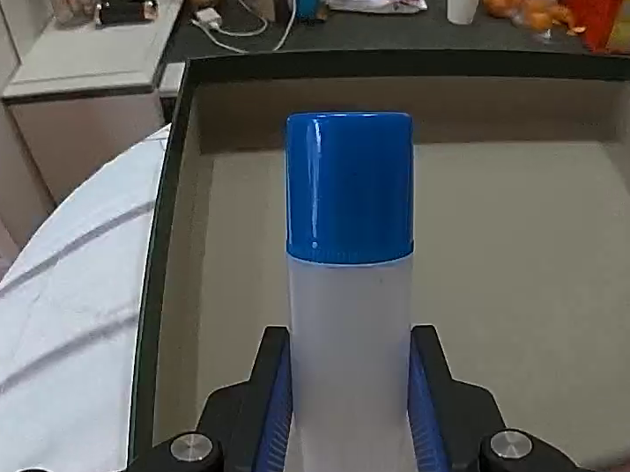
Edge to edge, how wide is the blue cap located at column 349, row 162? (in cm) 2.4 cm
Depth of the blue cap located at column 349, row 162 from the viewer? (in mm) 99 mm
